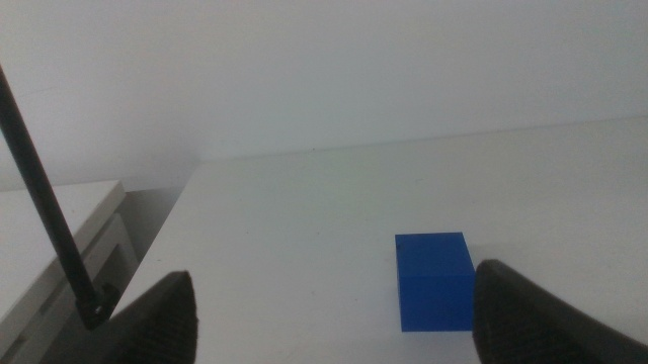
How far apart are the fingertips and the thin black rod at (45, 202)? Roughly is fine. Don't use digits.
Forty centimetres
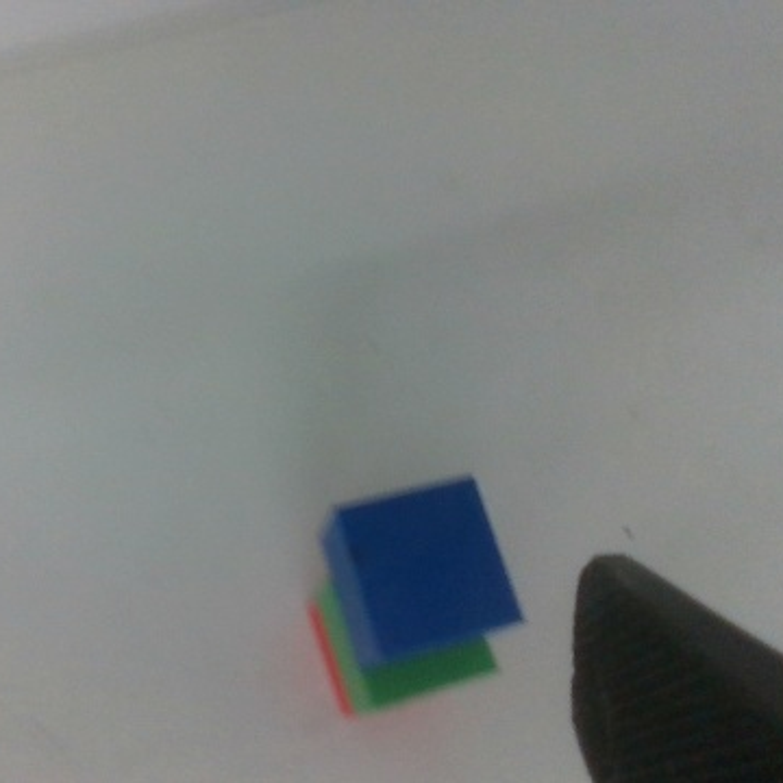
How far apart are the fingertips and the blue cube at (423, 568)? Roughly is fine. Don't use digits.
Twenty-two centimetres
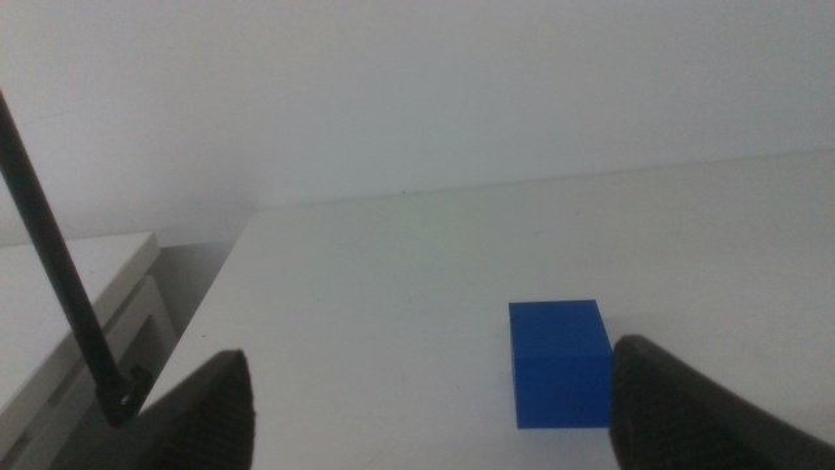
How far apart are the fingertips and the blue cube? Roughly is fine. Don't use digits.
Twenty centimetres
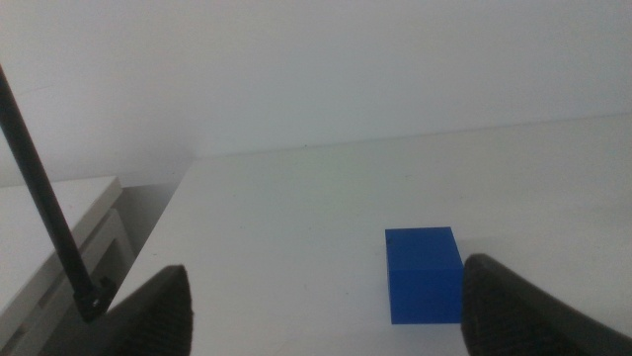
How far apart are the fingertips and the blue cube? Roughly is fine. Don't use digits.
Twenty centimetres
